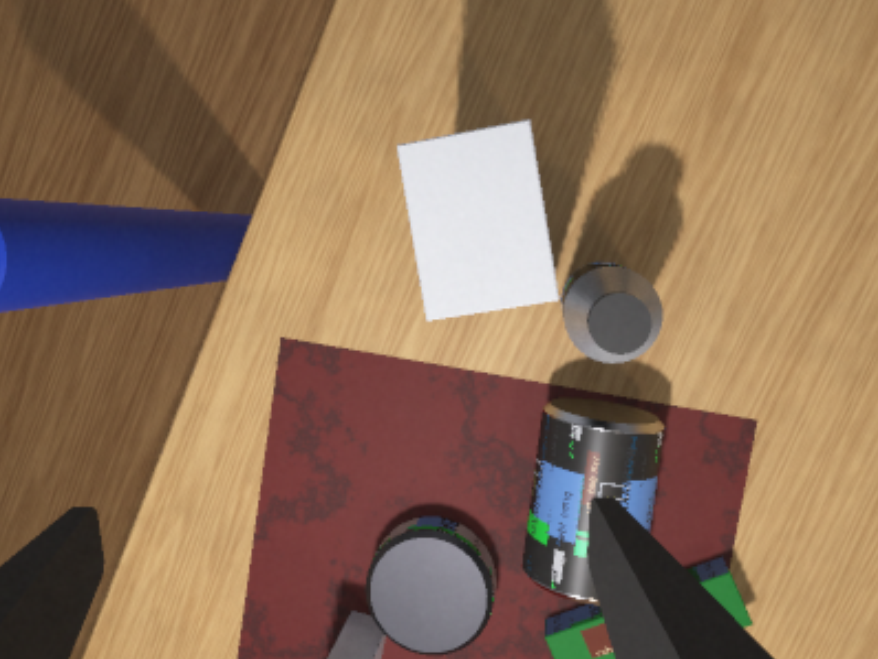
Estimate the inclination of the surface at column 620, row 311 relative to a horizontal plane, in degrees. around 0°
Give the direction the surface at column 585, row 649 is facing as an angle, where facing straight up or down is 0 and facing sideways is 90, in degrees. around 0°
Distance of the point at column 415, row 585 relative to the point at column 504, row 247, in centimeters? around 29.3cm
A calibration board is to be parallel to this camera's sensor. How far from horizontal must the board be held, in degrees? around 9°
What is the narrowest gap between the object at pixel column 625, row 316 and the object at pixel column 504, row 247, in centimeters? around 0.8cm
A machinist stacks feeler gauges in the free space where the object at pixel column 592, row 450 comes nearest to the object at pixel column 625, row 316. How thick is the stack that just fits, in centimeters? around 3.9cm
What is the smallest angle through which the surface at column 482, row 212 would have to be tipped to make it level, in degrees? around 0°
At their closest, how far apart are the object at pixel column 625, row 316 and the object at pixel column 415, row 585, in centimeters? around 15.2cm
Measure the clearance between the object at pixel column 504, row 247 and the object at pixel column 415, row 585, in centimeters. around 15.7cm
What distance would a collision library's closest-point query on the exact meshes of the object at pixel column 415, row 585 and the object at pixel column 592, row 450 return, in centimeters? around 2.4cm
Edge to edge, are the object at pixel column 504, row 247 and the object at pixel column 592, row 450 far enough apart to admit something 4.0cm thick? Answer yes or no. yes
